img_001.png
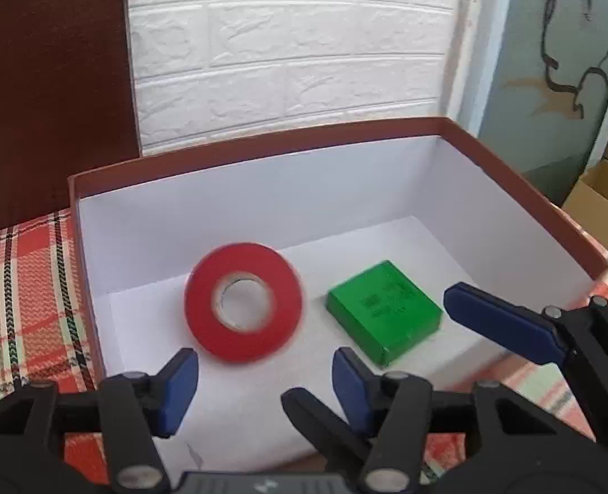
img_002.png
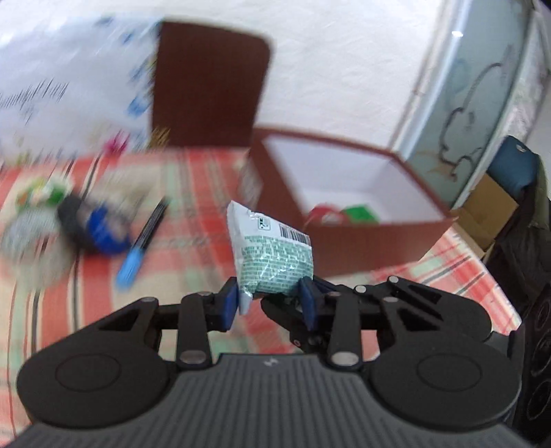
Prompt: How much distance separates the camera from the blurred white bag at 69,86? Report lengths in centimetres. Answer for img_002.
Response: 27.8

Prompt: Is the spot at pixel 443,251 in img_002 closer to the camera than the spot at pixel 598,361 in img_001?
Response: no

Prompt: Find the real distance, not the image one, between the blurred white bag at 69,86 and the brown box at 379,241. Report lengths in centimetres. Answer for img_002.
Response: 51.3

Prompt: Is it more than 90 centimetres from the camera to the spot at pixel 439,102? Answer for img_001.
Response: no

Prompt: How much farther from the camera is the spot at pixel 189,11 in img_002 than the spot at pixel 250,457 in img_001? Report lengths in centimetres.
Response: 9.2

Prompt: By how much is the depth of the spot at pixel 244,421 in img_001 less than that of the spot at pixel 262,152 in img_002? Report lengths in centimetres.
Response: 7.5

